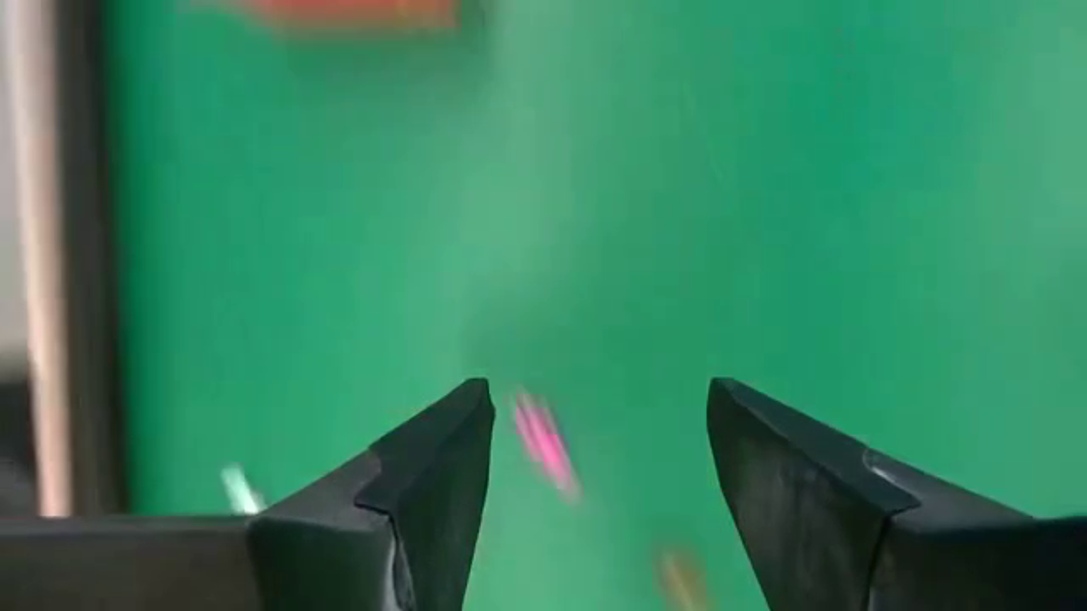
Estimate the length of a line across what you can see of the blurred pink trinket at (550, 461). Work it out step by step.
True span: about 5.5 cm
Edges: (522, 392), (567, 500)
Span in pixels = sqrt((567 - 522)^2 + (500 - 392)^2) = 117 px
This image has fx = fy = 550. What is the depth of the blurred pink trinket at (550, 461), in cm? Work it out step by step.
Distance = focal length * true span / span in pixels = 550 * 5.5 / 117 = 25.9 cm
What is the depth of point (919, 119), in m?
0.250
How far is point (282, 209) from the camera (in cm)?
26.9
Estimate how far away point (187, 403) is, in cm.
27.0
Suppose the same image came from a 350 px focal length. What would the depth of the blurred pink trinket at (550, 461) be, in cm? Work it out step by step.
Distance = focal length * true span / span in pixels = 350 * 5.5 / 117 = 16.5 cm
